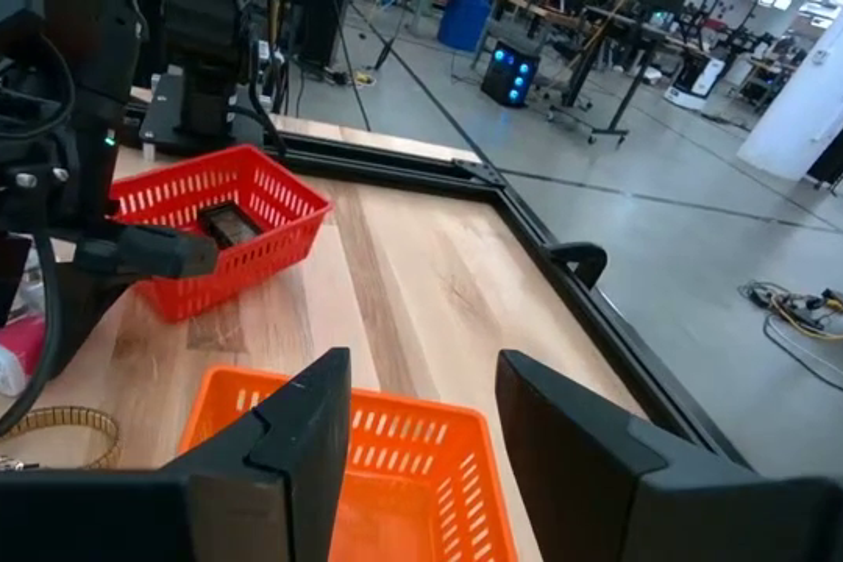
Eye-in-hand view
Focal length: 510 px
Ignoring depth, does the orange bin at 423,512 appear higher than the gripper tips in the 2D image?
No.
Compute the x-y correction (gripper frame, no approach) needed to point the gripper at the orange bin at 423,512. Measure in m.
It's 0.015 m to the right and 0.166 m down.
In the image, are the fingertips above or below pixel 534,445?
In the image, the fingertips are above pixel 534,445.
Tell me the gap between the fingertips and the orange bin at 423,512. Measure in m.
Looks like 0.209 m.
